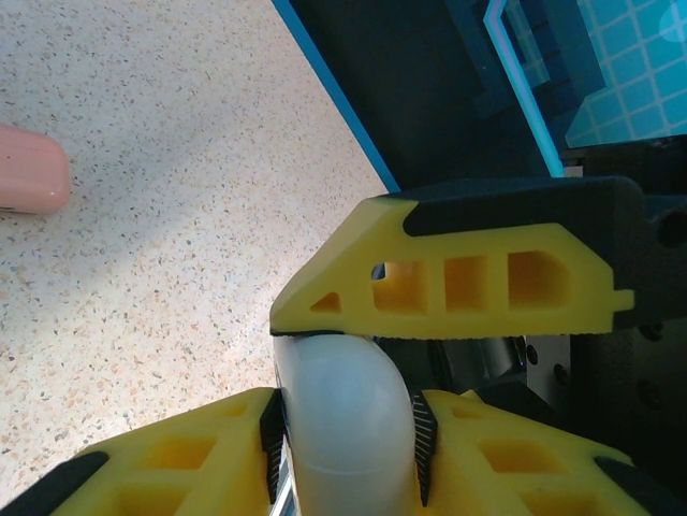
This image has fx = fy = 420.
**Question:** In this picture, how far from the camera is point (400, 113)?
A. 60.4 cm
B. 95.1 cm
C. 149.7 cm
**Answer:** A

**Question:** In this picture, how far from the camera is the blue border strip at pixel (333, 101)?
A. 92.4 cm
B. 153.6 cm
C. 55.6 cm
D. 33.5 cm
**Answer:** C

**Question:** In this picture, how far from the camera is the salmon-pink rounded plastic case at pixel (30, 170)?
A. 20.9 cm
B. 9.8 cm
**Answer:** A

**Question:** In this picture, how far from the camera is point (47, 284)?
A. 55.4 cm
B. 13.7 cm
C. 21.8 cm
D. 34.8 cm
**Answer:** C

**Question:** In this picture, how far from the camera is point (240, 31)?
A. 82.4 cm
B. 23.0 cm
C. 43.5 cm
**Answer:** C

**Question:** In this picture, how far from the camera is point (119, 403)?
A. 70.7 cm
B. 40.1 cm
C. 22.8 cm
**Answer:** C

